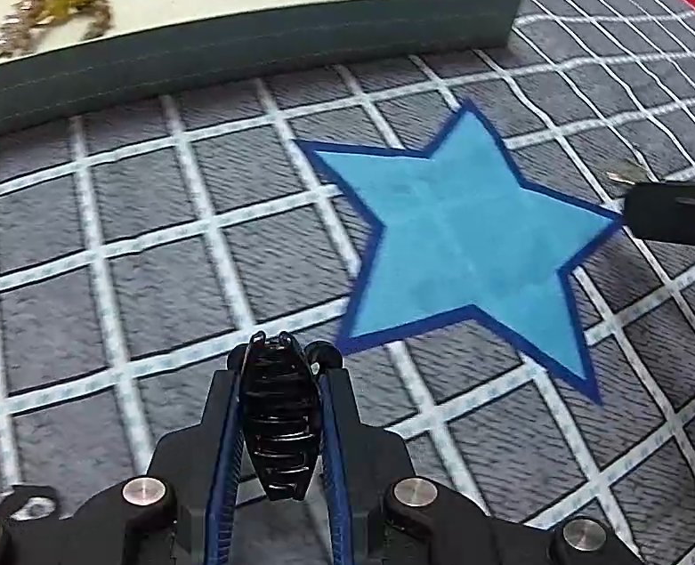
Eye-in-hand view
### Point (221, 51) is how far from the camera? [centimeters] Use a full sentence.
The distance between the lens and point (221, 51) is 20 centimeters.

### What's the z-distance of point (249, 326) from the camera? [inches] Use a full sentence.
Point (249, 326) sits 6 inches from the camera.

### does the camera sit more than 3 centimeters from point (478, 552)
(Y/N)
Y.

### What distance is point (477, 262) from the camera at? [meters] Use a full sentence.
From the viewpoint of this photo, point (477, 262) is 0.19 meters away.

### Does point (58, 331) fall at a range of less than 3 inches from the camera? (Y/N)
N.

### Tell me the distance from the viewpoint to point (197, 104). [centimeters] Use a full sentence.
The depth of point (197, 104) is 21 centimeters.

